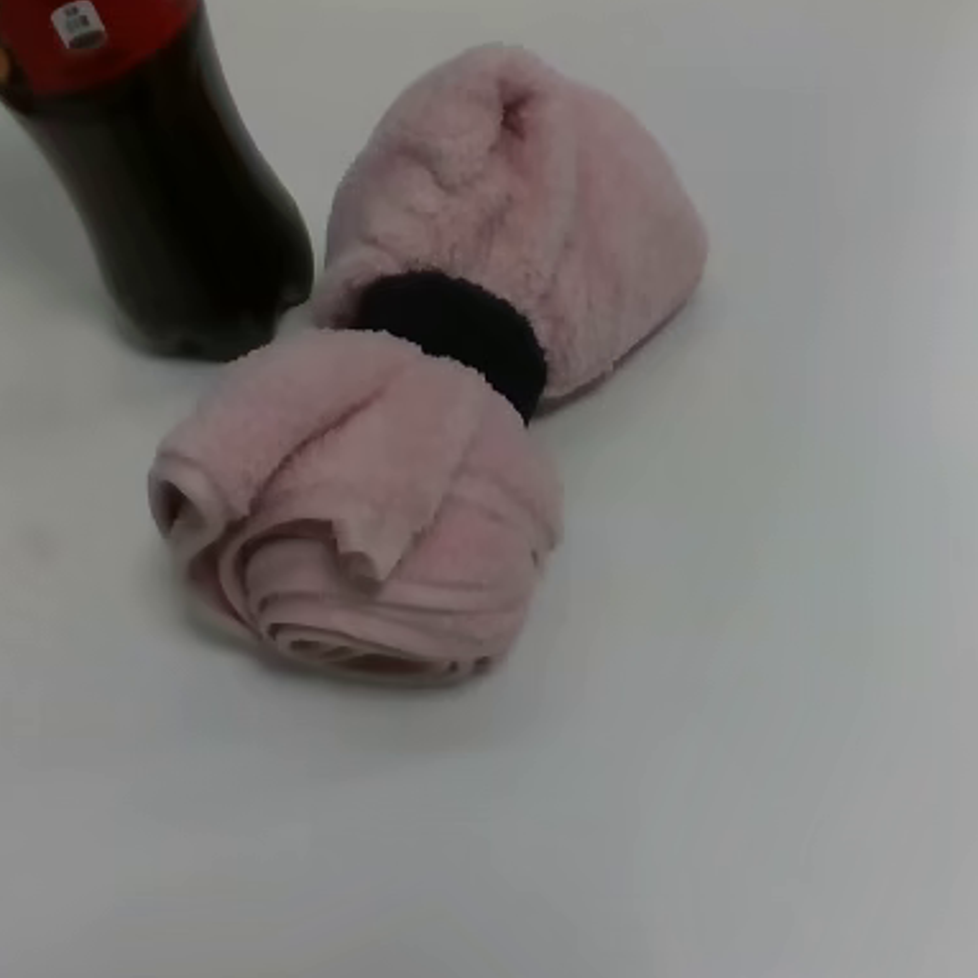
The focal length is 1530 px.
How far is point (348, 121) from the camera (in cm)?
51.0
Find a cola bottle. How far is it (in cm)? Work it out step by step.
Pixel: (131, 116)
Endpoints: (28, 136), (210, 27)
Span in the image = sqrt((210 - 28)**2 + (136 - 27)**2) = 212 px
Physical span ~ 4.9 cm
Distance = focal length * physical span / span in the image = 1530 * 4.9 / 212 = 35.4 cm
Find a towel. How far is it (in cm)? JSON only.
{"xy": [412, 384], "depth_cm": 34.4}
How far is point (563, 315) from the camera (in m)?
0.389
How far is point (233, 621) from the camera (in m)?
0.365
